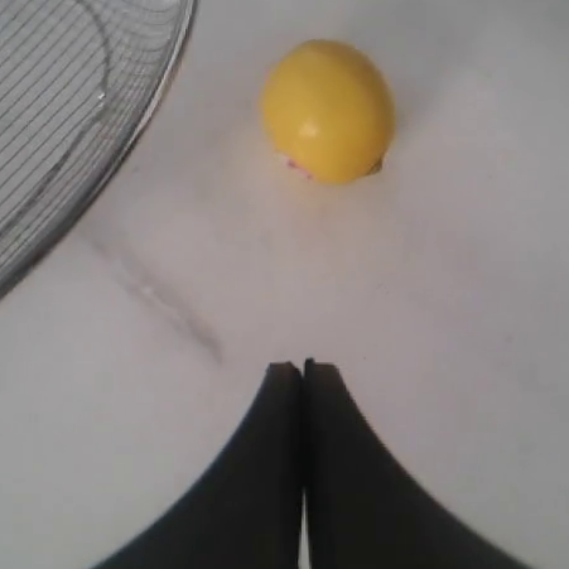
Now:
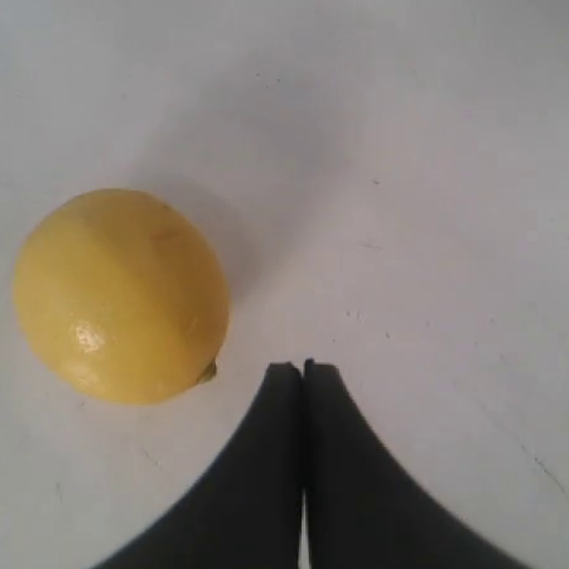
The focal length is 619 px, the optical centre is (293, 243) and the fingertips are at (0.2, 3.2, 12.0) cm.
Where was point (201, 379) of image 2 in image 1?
[371, 170]
